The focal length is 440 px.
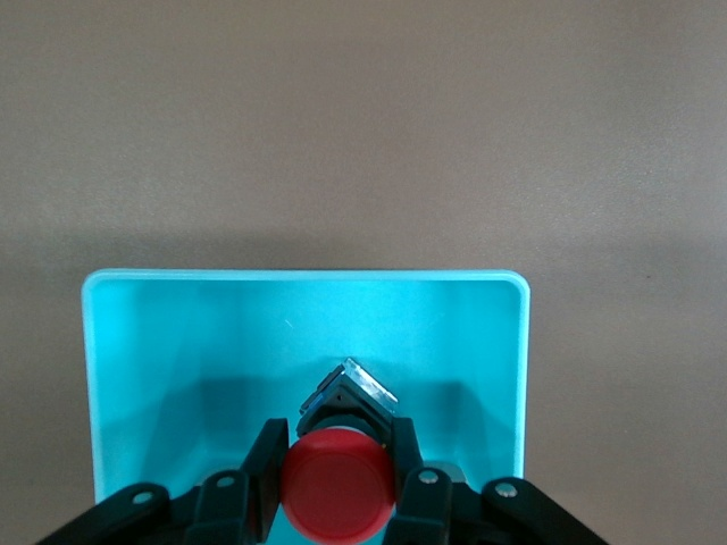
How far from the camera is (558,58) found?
0.198 meters

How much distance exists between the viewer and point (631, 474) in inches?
8.52

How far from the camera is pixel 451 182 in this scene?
0.204 metres

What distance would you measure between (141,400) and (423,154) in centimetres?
15.6

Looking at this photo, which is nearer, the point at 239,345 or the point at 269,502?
the point at 269,502

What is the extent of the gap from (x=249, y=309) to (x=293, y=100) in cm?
10.0

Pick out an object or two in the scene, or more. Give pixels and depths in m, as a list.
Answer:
- red button (339, 495): 0.135 m
- cyan bin (136, 376): 0.163 m

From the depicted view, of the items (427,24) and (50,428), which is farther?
(50,428)

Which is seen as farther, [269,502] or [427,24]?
[427,24]

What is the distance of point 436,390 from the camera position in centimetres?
21.4

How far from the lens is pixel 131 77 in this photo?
20.2 centimetres

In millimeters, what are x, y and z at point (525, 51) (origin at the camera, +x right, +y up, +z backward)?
(72, 102, -198)

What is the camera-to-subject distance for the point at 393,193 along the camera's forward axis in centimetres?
20.5

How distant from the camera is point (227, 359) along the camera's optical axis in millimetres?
214

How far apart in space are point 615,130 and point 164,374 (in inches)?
8.92

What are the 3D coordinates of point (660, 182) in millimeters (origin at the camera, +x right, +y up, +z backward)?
(136, 44, -202)

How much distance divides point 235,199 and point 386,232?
0.238 feet

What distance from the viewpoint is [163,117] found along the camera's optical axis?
0.668 ft
